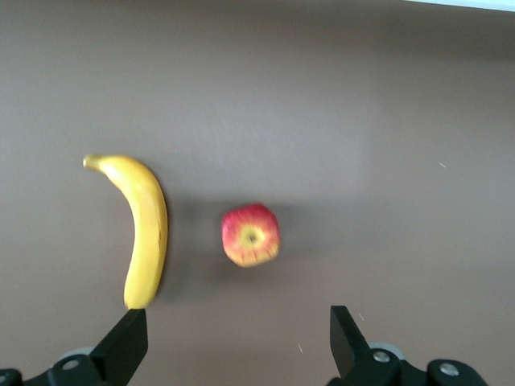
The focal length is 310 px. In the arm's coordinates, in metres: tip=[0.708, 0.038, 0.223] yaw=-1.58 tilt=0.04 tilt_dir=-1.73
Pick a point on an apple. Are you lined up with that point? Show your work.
Apple: at (251, 241)
Where the gripper would land: (243, 239)
Gap right in the picture: about 0.008 m
Gap up in the picture: about -0.003 m
Picture right, in the arm's axes = (cos(yaw), sin(yaw)) = (cos(-1.58), sin(-1.58)) = (-0.009, -1.000)
Picture up, in the arm's axes = (-sin(yaw), cos(yaw)) = (1.000, -0.009)
Move = gap right * picture right + gap up * picture up = 0.008 * (-0.009, -1.000) + (-0.003) * (1.000, -0.009) = (-0.003, -0.008) m
New position = tip + move = (0.708, 0.038) + (-0.003, -0.008) = (0.705, 0.030) m
Distance to move = sqrt((-0.003)^2 + (-0.008)^2) = 0.009 m
Lined up (within 0.02 m)? 0.009 < 0.02, so yes
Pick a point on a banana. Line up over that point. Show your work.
Banana: at (125, 172)
Where the gripper would land: (243, 239)
Gap right in the picture: about -0.134 m
Gap up in the picture: about 0.074 m
Picture right, in the arm's axes = (cos(yaw), sin(yaw)) = (cos(-1.58), sin(-1.58)) = (-0.009, -1.000)
Picture up, in the arm's axes = (-sin(yaw), cos(yaw)) = (1.000, -0.009)
Move = gap right * picture right + gap up * picture up = -0.134 * (-0.009, -1.000) + 0.074 * (1.000, -0.009) = (0.075, 0.133) m
New position = tip + move = (0.708, 0.038) + (0.075, 0.133) = (0.783, 0.171) m
Distance to move = sqrt(0.075^2 + 0.133^2) = 0.153 m
Lined up before the move (within 0.02 m)? 0.153 >= 0.02, so no
